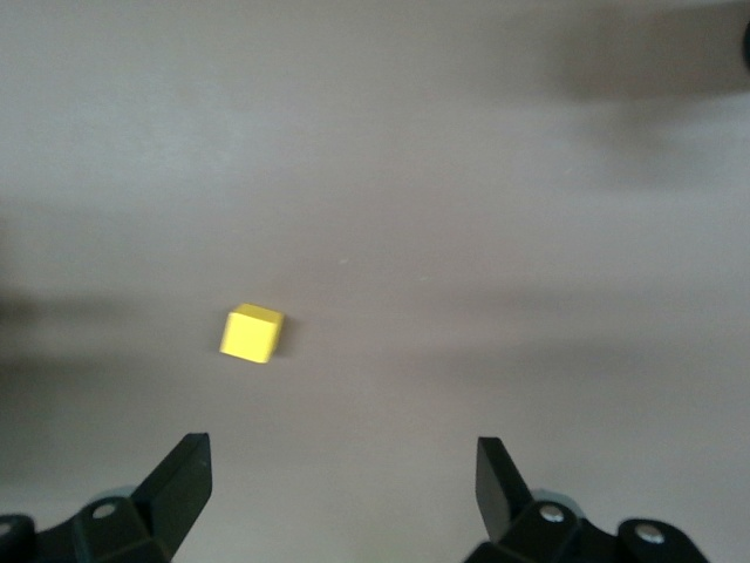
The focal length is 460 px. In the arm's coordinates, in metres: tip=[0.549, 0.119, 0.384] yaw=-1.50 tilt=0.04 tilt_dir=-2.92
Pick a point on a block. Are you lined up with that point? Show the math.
Block: at (250, 333)
Spot straight below the gripper: (363, 281)
Gap right in the picture: about -0.127 m
Gap up in the picture: about -0.050 m
Picture right, in the arm's axes = (cos(yaw), sin(yaw)) = (cos(-1.50), sin(-1.50)) = (0.071, -0.997)
Picture up, in the arm's axes = (-sin(yaw), cos(yaw)) = (0.997, 0.071)
Move = gap right * picture right + gap up * picture up = -0.127 * (0.071, -0.997) + (-0.050) * (0.997, 0.071) = (-0.059, 0.123) m
Target = tip + move = (0.549, 0.119) + (-0.059, 0.123) = (0.490, 0.242) m
Length of the move = sqrt((-0.059)^2 + 0.123^2) = 0.136 m
Lined up (within 0.02 m)? 0.136 >= 0.02, so no
